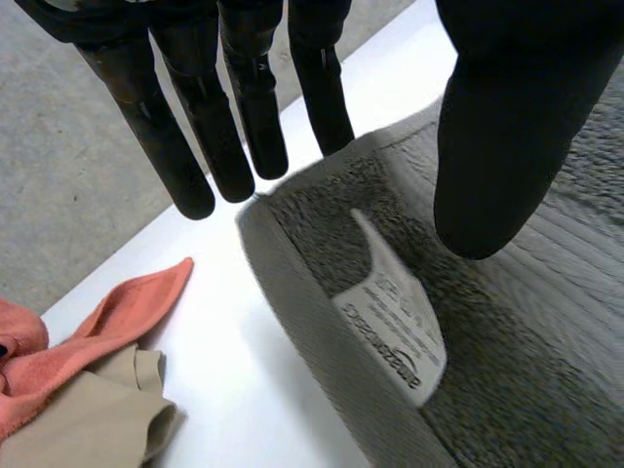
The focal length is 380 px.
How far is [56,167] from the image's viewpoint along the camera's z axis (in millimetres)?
552

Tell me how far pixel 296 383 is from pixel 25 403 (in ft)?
0.56

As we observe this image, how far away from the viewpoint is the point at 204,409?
23.2 centimetres

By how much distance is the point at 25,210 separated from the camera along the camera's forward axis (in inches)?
21.47

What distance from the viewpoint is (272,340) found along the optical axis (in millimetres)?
247

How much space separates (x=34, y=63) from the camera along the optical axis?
51.3 centimetres

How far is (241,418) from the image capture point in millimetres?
213

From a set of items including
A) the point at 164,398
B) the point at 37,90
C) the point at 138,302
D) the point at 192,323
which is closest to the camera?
the point at 164,398

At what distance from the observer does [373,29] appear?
30.11 inches

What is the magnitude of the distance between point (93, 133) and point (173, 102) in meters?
0.13

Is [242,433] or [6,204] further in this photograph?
[6,204]

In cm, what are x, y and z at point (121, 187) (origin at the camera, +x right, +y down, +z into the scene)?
(-30.3, -7.9, 60.2)

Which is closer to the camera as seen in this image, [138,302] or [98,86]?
[138,302]

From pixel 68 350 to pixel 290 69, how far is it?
1.928ft

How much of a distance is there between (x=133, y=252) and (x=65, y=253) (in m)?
0.12

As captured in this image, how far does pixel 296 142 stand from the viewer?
0.51 meters

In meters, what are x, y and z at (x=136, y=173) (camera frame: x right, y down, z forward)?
(-0.282, -0.103, 0.608)

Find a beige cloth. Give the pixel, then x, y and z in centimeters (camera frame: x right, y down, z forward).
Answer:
[88,418], at (-13.5, 10.9, 22.8)
